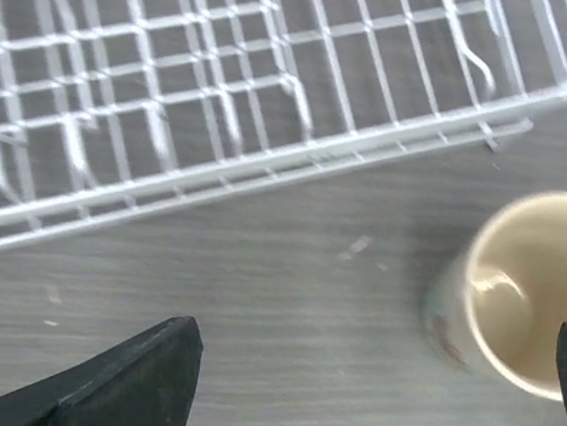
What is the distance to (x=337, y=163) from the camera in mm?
377

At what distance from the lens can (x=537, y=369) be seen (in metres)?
0.348

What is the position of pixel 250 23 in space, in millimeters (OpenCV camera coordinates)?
(-19, -121, 416)

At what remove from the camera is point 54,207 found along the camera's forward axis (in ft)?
1.015

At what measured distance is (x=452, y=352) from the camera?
355 mm

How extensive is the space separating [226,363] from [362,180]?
0.146m

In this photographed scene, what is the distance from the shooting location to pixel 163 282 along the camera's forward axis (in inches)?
15.66

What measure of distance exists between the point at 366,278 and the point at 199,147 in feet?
0.440

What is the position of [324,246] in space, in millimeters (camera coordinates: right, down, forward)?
(28, 22, 401)

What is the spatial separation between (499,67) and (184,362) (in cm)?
35.9

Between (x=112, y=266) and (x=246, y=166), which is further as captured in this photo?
(x=112, y=266)

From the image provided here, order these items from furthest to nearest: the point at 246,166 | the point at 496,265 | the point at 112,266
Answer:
the point at 112,266 → the point at 496,265 → the point at 246,166

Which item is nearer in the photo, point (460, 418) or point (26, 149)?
point (460, 418)

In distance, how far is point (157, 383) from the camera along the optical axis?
126mm

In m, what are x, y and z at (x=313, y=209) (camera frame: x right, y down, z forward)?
(0.021, -0.002, 0.406)

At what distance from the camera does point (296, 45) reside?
421 millimetres

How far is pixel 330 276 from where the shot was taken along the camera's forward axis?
1.301 feet

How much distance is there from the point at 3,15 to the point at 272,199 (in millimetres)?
191

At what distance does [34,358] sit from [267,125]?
0.200 metres

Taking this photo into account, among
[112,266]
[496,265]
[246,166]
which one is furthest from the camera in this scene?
[112,266]

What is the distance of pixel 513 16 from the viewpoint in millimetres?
437

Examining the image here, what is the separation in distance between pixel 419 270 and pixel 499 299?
0.057 meters
